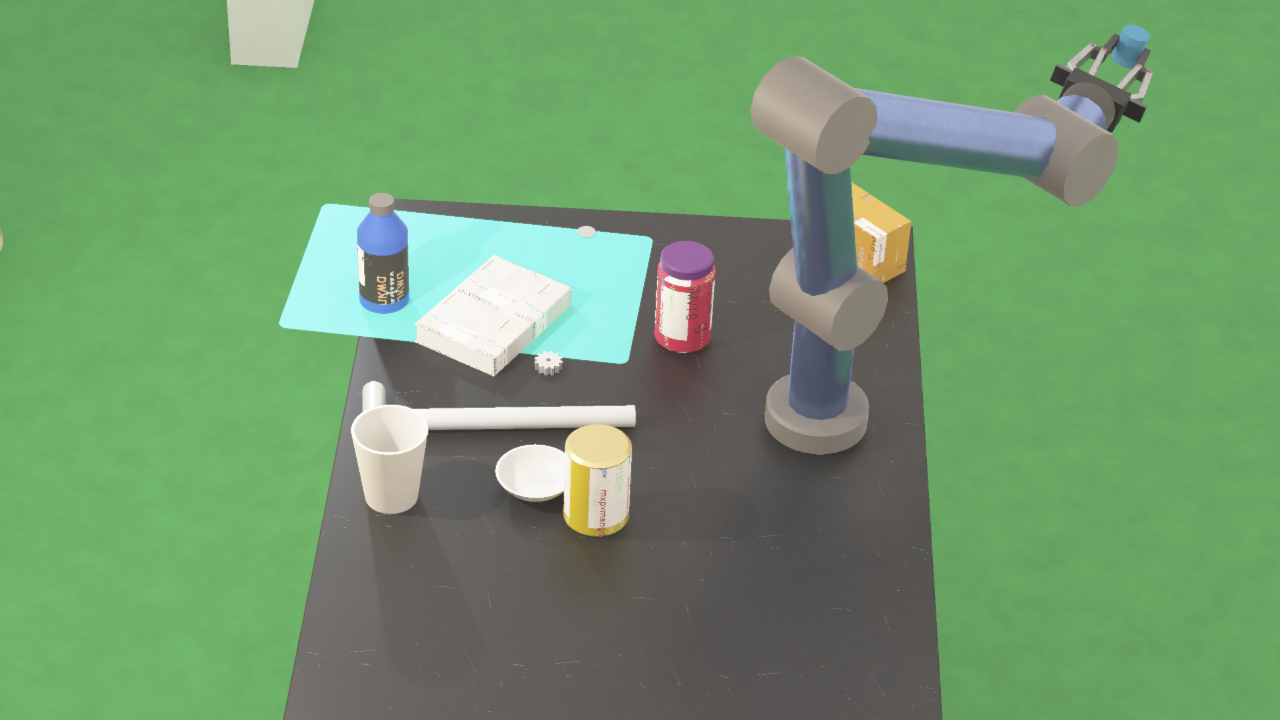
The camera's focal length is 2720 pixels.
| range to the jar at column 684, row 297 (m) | 3.27 |
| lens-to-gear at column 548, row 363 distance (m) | 3.28 |
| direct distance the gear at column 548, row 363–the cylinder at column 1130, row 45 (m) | 0.80 |
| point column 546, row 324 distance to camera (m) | 3.35 |
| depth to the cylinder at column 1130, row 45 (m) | 3.27 |
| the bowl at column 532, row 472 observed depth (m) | 3.14 |
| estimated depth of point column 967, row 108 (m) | 3.00 |
